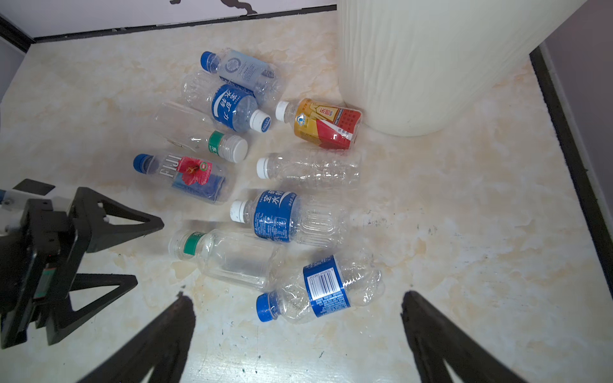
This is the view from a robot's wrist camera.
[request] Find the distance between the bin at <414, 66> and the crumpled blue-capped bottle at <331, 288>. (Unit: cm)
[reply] I'd say 23.8 cm.
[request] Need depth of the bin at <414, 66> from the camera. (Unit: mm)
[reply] 217 mm, roughly.
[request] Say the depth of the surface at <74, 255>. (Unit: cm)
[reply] The surface at <74, 255> sits about 17.9 cm away.
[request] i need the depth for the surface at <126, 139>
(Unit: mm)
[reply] 422 mm, roughly.
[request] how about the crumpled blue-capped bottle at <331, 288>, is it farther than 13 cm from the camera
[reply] yes
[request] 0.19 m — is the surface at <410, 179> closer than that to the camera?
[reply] no
